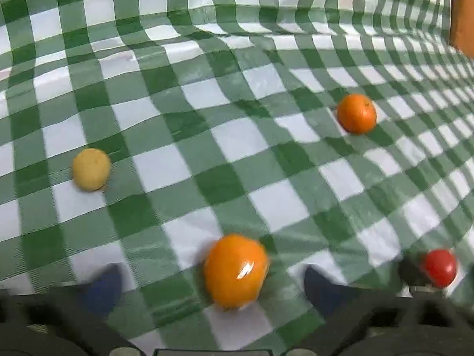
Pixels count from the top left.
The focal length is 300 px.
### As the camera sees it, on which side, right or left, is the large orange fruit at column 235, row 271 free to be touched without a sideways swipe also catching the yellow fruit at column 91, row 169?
Right.

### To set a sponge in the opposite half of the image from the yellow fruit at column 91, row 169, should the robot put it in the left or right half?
Right.

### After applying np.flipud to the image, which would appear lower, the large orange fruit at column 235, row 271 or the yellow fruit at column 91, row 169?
The yellow fruit.

